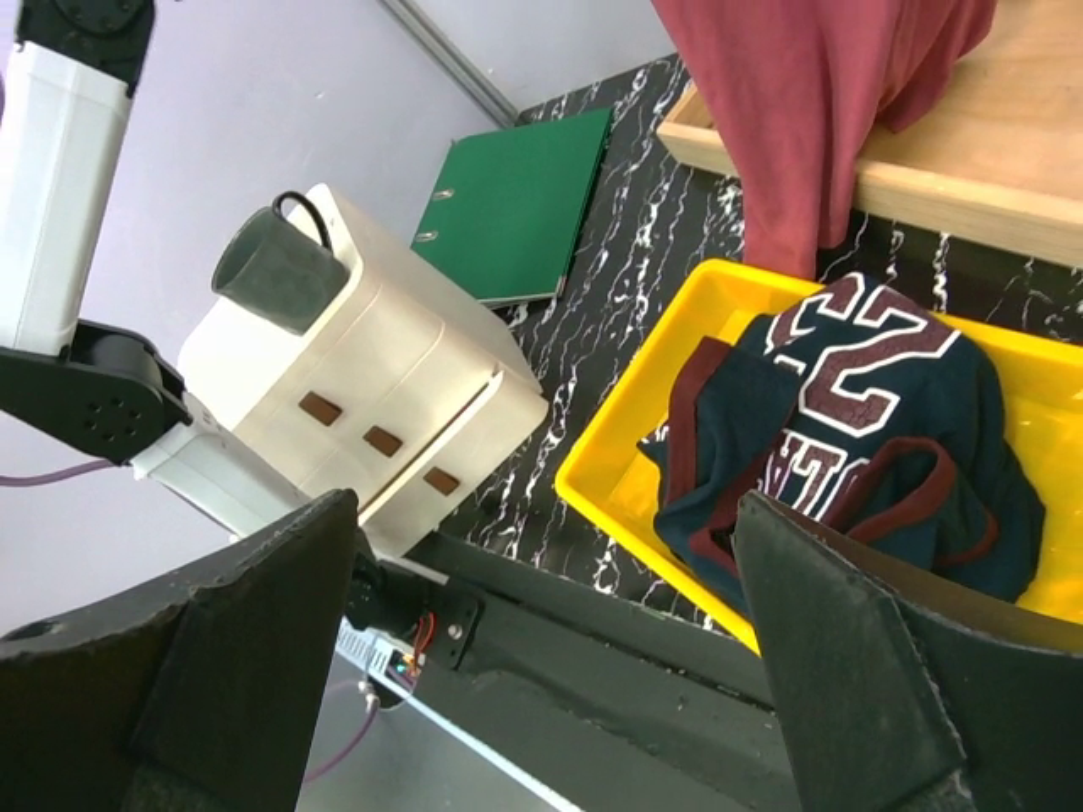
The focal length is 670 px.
Would a 200 mm slot accommodate the grey mug seen at (x=273, y=269) widthwise?
(1) Yes
(2) No
-> (1) Yes
